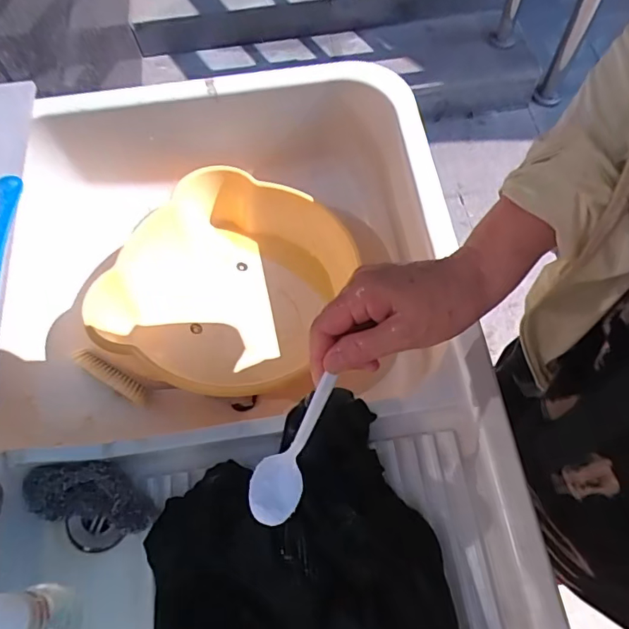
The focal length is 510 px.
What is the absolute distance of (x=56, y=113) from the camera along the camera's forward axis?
654 mm

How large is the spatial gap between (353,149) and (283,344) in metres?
0.317

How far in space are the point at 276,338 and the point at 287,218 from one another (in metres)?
0.182

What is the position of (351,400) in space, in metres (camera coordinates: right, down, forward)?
(0.036, 0.085, 0.504)

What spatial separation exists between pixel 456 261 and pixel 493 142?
1.631 metres

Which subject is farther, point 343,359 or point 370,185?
point 370,185

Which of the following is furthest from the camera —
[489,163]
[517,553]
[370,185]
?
[489,163]

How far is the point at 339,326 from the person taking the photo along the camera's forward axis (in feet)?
1.121

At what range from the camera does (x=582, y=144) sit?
31.2cm

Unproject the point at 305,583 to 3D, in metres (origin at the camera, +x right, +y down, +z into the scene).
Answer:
(-0.008, 0.232, 0.441)

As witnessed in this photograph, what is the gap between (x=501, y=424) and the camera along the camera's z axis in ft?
1.514

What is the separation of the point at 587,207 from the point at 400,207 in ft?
1.829

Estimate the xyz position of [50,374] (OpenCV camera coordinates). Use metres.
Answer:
(-0.346, 0.078, 0.671)

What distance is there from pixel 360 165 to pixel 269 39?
4.026 ft

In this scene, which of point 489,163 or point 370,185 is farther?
point 489,163

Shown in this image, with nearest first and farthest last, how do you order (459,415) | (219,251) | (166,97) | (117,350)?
(459,415) → (117,350) → (166,97) → (219,251)

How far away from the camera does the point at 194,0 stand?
5.446ft

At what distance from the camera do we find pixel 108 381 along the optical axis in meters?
0.666

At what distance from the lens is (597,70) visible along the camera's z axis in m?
0.336

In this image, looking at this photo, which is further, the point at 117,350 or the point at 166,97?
the point at 166,97

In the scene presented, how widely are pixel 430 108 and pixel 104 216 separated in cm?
137.0

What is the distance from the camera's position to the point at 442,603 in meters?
0.421

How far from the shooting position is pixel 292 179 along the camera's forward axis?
820 mm
